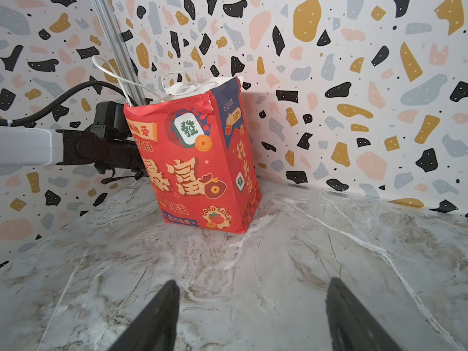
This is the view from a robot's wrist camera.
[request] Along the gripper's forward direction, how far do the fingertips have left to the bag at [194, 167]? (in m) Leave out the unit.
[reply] 0.284
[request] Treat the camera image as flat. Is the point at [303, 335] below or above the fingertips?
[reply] below
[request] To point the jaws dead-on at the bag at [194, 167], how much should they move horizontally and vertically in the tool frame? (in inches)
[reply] left 3.9, then down 3.8
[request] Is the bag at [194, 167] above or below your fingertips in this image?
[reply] above
